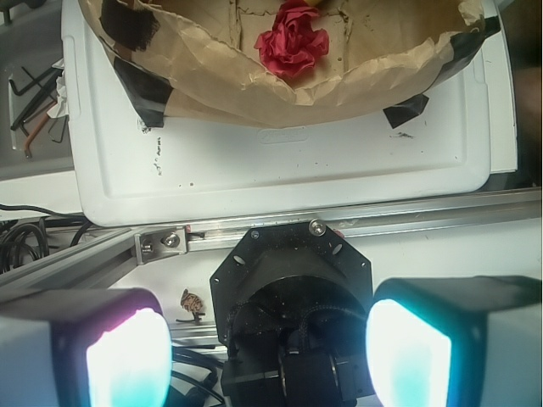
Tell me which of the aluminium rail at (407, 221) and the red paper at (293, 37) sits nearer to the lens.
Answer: red paper
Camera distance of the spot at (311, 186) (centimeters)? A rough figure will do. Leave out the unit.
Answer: 27
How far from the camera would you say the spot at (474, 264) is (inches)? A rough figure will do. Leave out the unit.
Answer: 11
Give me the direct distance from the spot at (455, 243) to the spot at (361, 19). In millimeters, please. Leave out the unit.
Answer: 242
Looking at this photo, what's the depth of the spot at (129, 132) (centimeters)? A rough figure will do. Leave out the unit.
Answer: 27
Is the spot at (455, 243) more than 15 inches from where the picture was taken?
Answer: no
